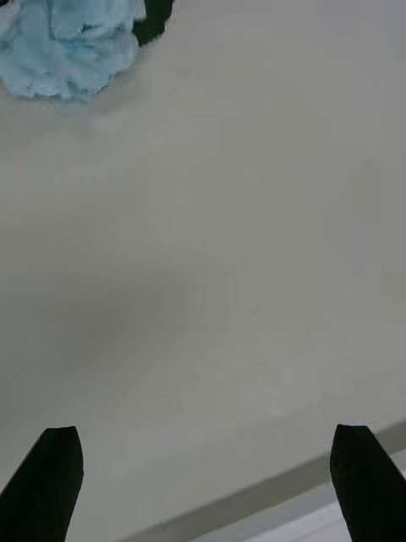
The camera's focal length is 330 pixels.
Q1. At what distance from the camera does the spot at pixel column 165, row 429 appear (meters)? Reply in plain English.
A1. The camera sees the spot at pixel column 165, row 429 at a depth of 0.282 meters.

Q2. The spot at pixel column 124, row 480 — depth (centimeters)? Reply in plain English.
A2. From the viewpoint of this photo, the spot at pixel column 124, row 480 is 27.6 centimeters away.

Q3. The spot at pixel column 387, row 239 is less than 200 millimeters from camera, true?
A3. no

